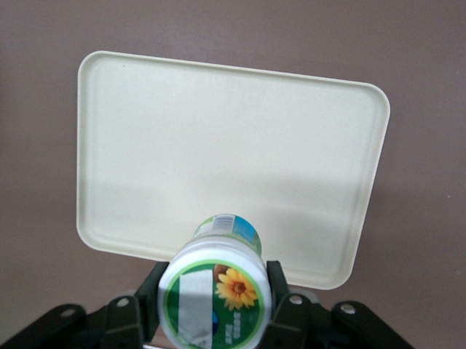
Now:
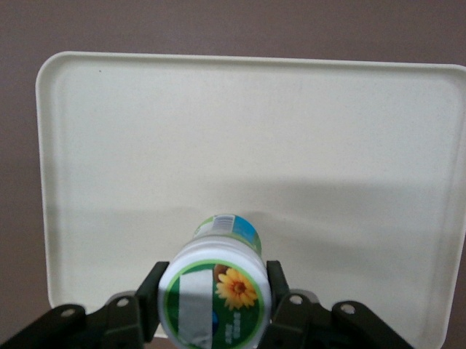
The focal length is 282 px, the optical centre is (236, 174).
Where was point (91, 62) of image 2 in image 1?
[118, 59]
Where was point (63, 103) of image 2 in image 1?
[96, 87]
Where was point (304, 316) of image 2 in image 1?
on the gripper
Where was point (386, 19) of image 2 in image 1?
[327, 47]
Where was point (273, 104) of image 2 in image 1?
[245, 100]
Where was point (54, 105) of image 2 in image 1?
[89, 87]
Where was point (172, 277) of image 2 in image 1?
moved
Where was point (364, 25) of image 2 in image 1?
[312, 50]
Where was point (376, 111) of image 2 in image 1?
[316, 111]
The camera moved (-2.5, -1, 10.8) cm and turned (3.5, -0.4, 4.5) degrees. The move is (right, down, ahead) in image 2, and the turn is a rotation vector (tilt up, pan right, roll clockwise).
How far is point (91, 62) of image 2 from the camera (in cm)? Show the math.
In image 1: (118, 59)
Lens distortion: small
Without the rotation = (118, 59) rotated by (-3.5, 0.4, -4.5) degrees = (115, 88)
Parallax in y = 88 - 62 = 26 px
Pixels from centre = 88 - 174 = -86 px
Depth = (focal length × move down - pixels from centre × move ahead) / parallax = (282 × (-1) - (-86) × 10.8) / 26 = (-282 - (-928.8)) / 26 = 646.8 / 26 = 24.9 cm
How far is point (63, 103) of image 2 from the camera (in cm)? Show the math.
In image 1: (96, 87)
Lens distortion: small
Without the rotation = (96, 87) rotated by (-3.5, 0.4, -4.5) degrees = (95, 117)
Parallax in x = 95 - 63 = 32 px
Pixels from centre = 95 - 236 = -141 px
Depth = (focal length × move right - pixels from centre × move ahead) / parallax = (282 × (-2.5) - (-141) × 10.8) / 32 = (-705 - (-1522.8)) / 32 = 817.8 / 32 = 25.6 cm
